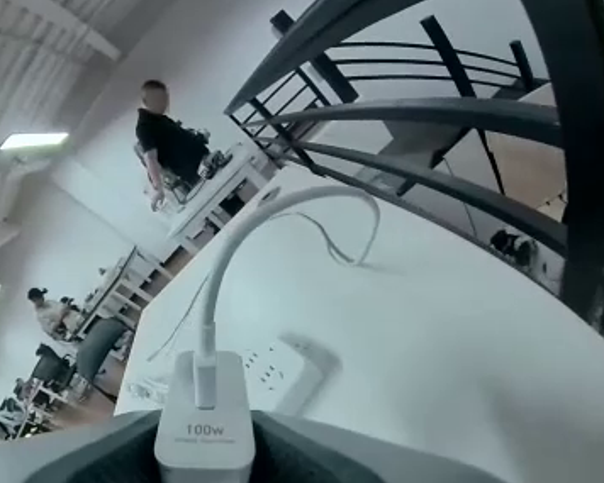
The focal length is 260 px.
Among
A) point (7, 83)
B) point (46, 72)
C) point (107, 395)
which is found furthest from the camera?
point (46, 72)

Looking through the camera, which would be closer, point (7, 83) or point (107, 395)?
point (107, 395)

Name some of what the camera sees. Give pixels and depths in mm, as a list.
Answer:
- charger [206,456]: 62 mm

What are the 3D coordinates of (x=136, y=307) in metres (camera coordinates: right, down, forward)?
(-2.513, 0.986, 3.280)

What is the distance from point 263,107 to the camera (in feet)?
4.310

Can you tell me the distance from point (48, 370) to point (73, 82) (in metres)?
4.468

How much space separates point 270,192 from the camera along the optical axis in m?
0.585

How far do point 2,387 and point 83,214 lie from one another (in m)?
4.610

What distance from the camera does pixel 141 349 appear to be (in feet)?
1.552

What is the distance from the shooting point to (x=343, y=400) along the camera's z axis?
0.584 feet

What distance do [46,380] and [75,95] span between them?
4472 mm

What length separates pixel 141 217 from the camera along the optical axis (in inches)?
132.74

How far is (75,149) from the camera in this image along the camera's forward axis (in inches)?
107.92

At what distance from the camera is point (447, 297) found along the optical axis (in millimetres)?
193

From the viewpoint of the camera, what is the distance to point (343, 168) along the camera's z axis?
2.631 metres

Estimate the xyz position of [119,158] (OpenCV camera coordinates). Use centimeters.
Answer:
(-250.2, -133.0, 304.7)

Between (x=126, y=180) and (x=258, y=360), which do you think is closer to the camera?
(x=258, y=360)

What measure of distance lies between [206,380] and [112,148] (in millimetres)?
4138
